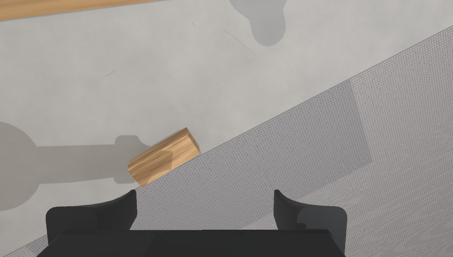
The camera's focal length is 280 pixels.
Operator: Say which of the surface at (x=237, y=130) and the block @ (x=163, y=157) is closer to the gripper's fingertips. Answer in a sentence.
Robot: My pick is the block @ (x=163, y=157).
Operator: What is the distance that the fingertips are from the surface at (x=223, y=118)? Answer in a sentence.
Robot: That's about 130 millimeters.
Operator: On which side, left or right, of the fingers is the surface at (x=388, y=31)? Answer in a sentence.
Robot: The answer is right.
Operator: The surface at (x=388, y=31): still ahead of the fingertips after they advance 200 millimeters in the direction they face? Return a boolean.
Robot: False
Operator: wrist view, fingers at the surface at (x=388, y=31), up or down? Tell me briefly.
Robot: Up from the camera's view.
